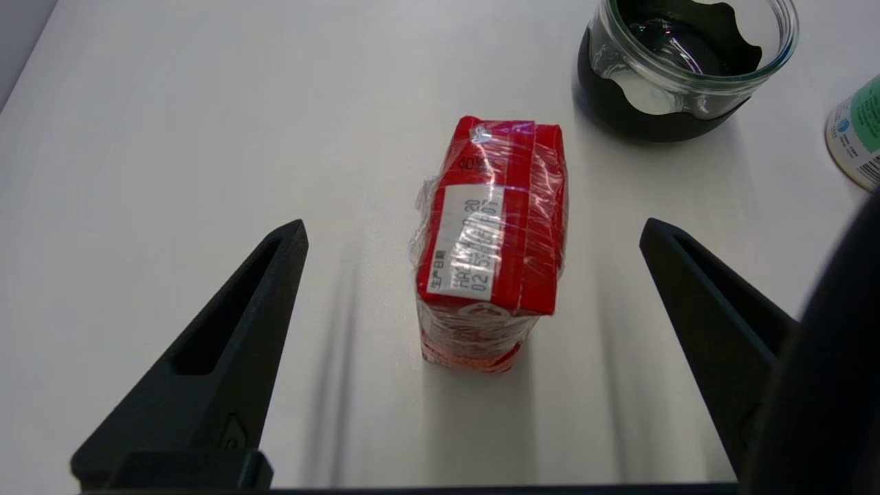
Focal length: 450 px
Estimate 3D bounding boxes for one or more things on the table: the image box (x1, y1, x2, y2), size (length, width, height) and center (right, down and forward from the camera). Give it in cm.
1. red carton box: [416, 116, 568, 372], [5.1, 3.1, 9.1], [1.3, 1.0, 13.9] cm

